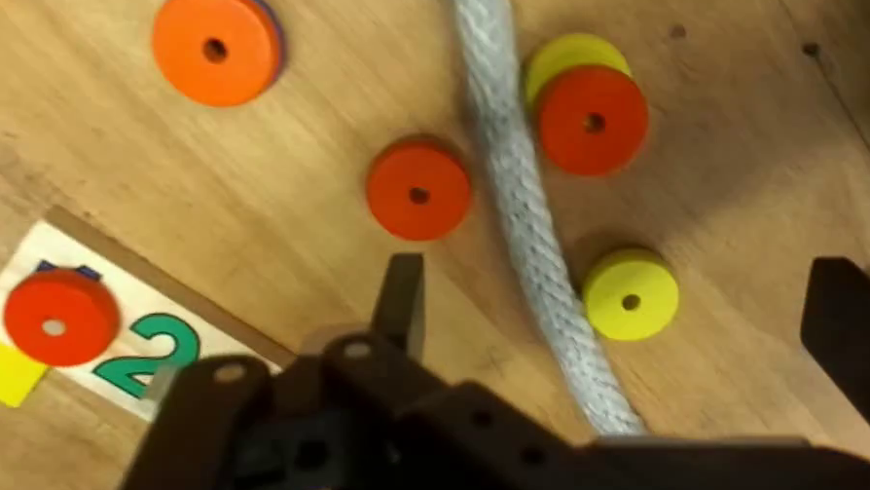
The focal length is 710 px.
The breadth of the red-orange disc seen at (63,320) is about 3.6 cm.
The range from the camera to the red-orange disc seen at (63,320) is 25.2 cm.
